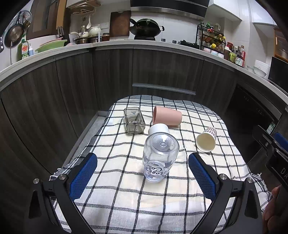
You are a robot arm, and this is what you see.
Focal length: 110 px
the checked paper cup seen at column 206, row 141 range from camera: 32.1 centimetres
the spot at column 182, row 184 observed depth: 24.4 centimetres
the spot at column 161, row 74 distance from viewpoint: 85.3 centimetres
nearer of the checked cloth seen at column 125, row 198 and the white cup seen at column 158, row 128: the checked cloth
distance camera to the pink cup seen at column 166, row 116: 39.5 centimetres
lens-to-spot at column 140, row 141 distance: 36.0 centimetres
